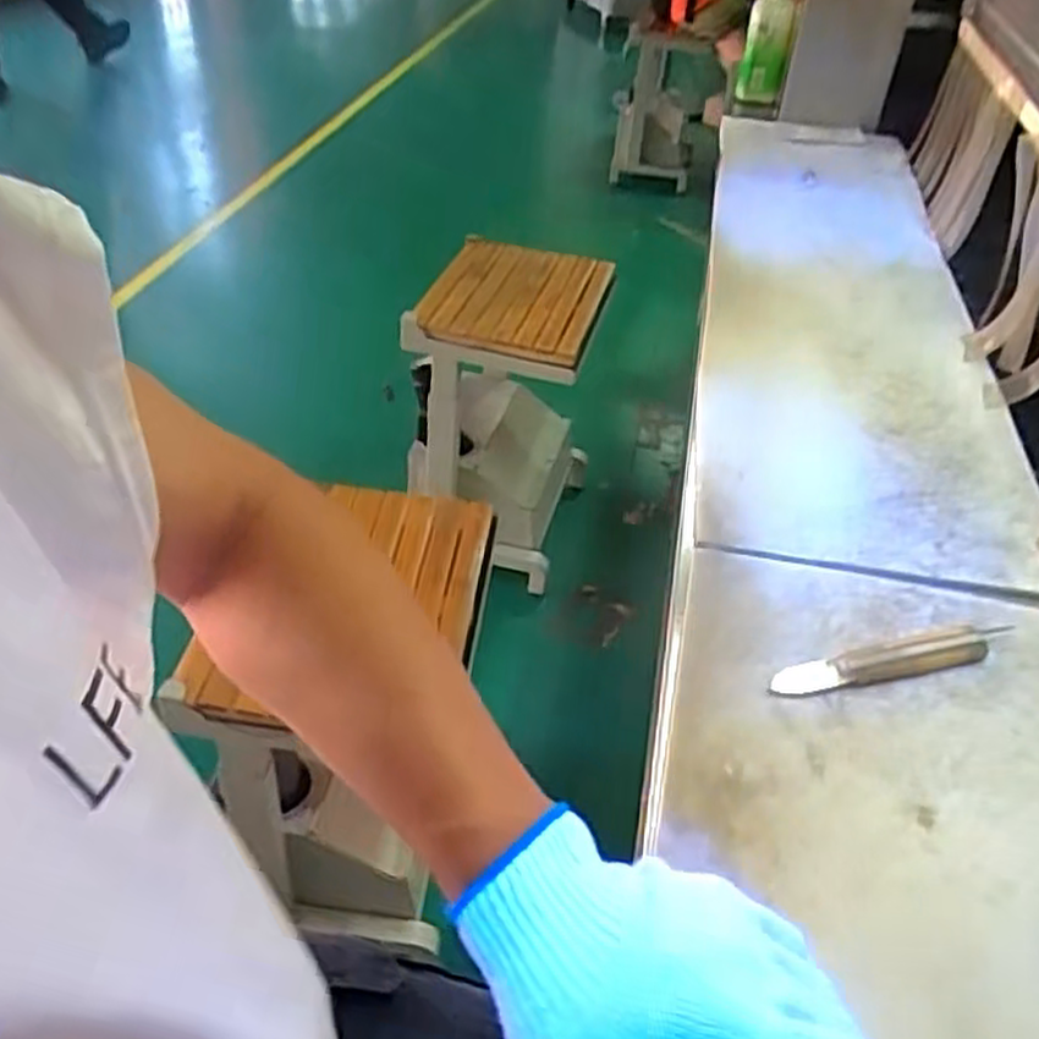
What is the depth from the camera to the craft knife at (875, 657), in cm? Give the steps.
Edge pixels: (768, 685), (1012, 628)
Physical size across the line of sight ~ 17.5 cm
Apparent size = sqrt((1012 - 768)**2 + (685 - 628)**2) = 251 px
Focal length ~ 930 px
Distance from the camera = focal length * physical size / apparent size = 930 * 17.5 / 251 = 64.8 cm
